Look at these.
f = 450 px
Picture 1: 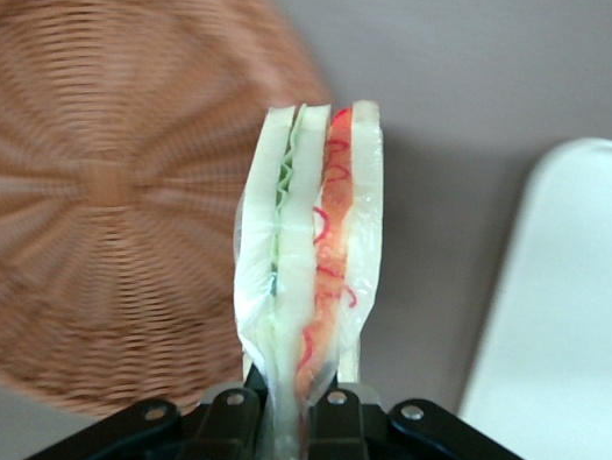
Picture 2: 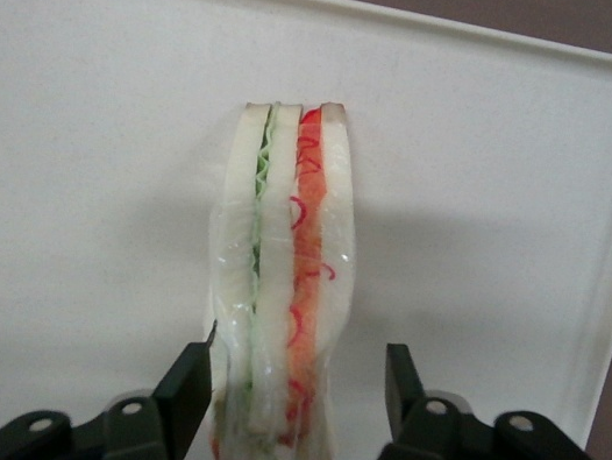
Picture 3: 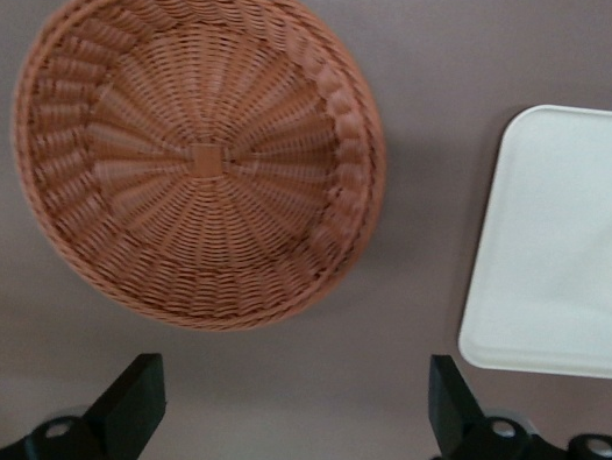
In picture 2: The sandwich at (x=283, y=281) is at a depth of 15.5 cm.
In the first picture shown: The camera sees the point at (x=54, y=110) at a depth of 28.2 cm.
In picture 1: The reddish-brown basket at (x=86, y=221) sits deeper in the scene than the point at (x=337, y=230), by 17.3 cm.
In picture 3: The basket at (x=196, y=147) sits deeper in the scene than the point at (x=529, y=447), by 29.8 cm.
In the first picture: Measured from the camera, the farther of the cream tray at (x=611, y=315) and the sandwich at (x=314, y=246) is the cream tray.
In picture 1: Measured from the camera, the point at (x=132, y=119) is 27.5 cm away.
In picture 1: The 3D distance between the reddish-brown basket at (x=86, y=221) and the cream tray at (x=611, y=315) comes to 34.8 cm.
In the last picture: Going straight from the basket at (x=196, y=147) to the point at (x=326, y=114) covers 11.7 cm.
